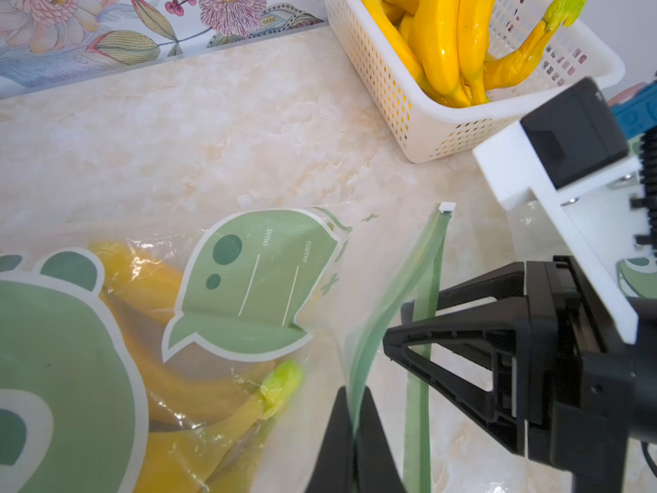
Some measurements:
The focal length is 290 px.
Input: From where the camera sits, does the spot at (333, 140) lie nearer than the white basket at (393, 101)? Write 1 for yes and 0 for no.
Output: 0
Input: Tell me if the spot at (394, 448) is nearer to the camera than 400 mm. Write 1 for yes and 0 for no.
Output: 1
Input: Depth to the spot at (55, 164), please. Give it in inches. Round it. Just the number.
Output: 12
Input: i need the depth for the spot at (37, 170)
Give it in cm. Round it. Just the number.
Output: 30
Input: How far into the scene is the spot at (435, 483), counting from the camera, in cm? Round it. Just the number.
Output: 21
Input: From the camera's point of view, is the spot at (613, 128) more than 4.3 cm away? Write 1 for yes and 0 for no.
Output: 1
